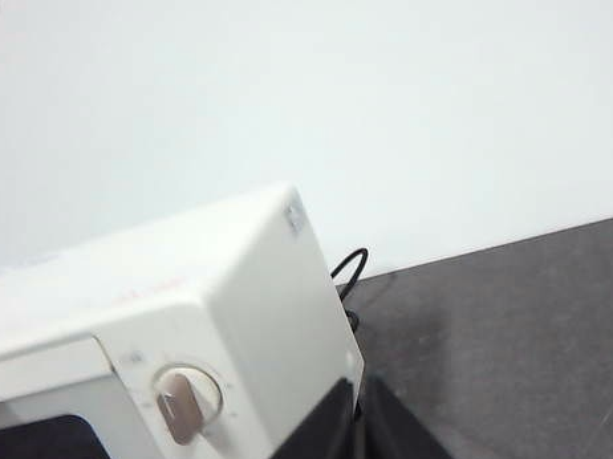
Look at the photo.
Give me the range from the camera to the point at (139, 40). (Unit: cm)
About 72.8cm.
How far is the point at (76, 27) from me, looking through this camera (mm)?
About 738mm.
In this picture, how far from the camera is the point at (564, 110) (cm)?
About 64.9cm.
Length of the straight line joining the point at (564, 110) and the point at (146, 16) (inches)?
About 19.0in.
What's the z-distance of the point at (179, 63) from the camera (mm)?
About 727mm.
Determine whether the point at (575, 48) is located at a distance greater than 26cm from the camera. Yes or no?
Yes.
